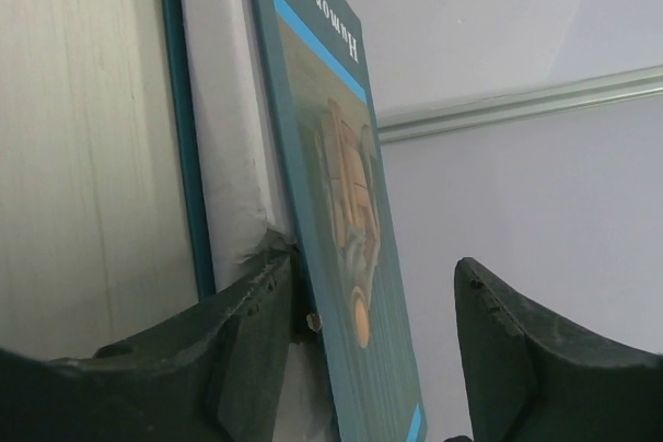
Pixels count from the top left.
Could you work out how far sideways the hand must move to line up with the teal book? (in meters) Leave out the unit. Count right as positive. -0.026
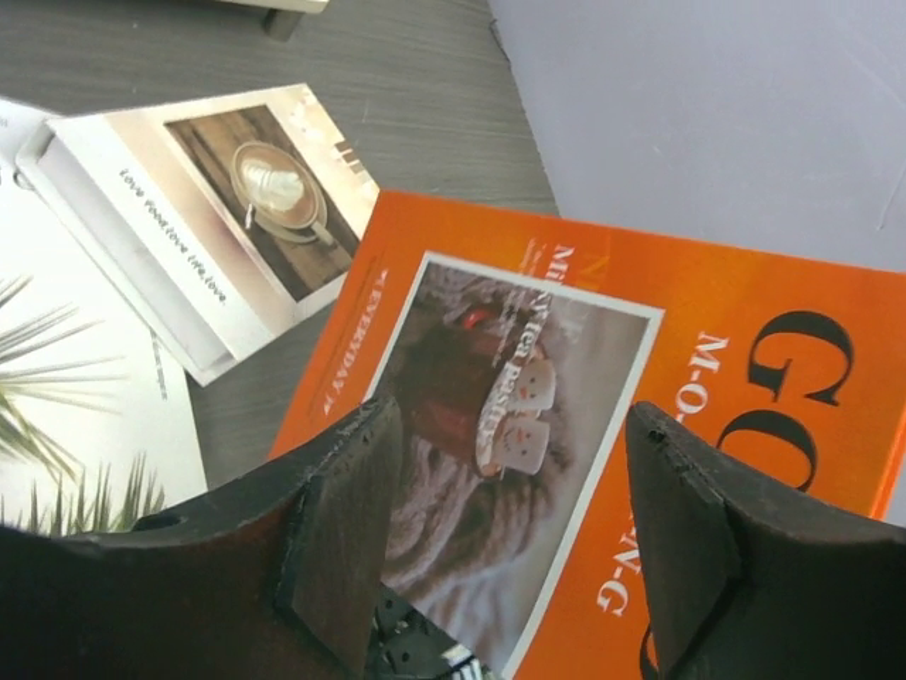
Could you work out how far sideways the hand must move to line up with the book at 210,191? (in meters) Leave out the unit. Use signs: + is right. -0.188
